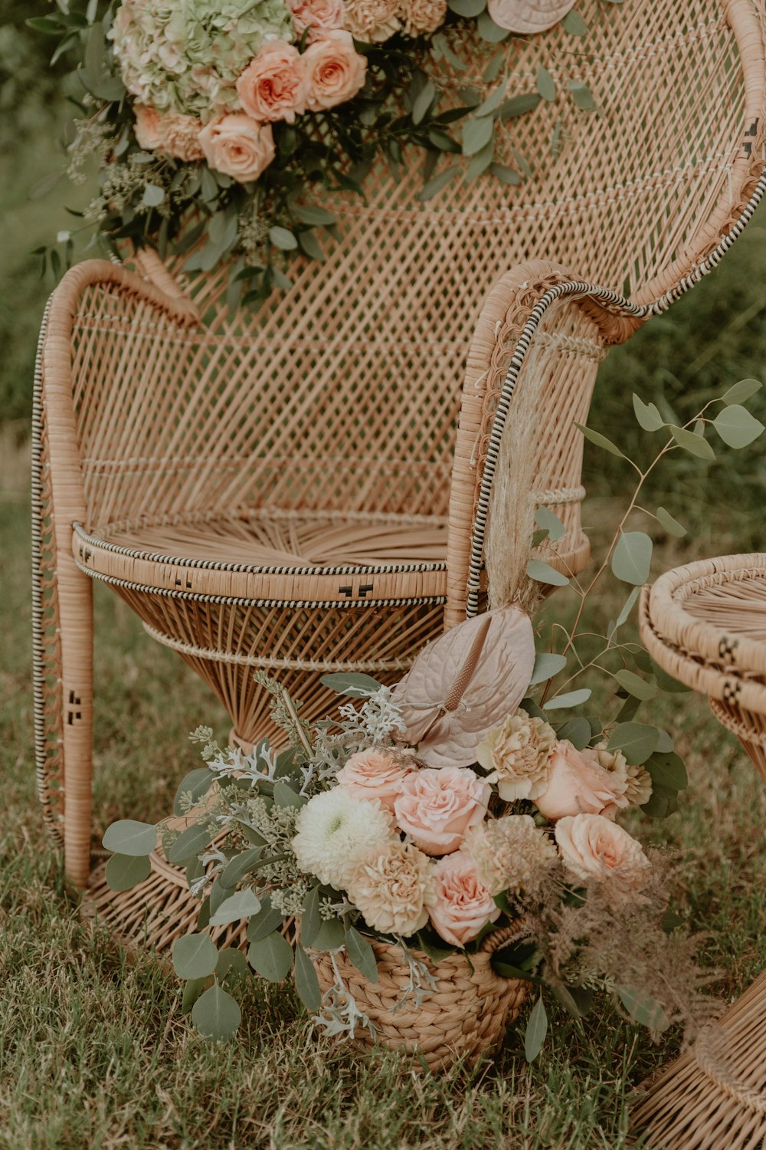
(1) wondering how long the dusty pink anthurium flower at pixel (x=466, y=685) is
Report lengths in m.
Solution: 0.18 metres
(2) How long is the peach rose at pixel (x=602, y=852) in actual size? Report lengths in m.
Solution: 0.10 metres
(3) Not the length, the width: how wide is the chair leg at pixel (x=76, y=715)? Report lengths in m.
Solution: 0.04 metres
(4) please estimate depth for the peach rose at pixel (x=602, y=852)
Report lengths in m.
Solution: 1.57 metres
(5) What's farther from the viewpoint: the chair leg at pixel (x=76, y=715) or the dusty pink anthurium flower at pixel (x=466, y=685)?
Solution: the chair leg
